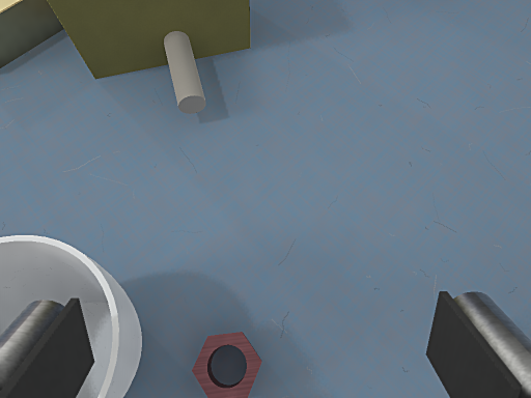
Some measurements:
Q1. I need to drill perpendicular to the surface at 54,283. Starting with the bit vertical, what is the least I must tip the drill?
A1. 76°

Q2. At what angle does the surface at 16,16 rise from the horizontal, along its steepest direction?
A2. 90°

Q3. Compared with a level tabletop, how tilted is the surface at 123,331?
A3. 88°

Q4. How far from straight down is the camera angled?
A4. 22°

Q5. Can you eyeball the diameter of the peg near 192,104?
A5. 15 mm

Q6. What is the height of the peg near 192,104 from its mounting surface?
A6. 47 mm

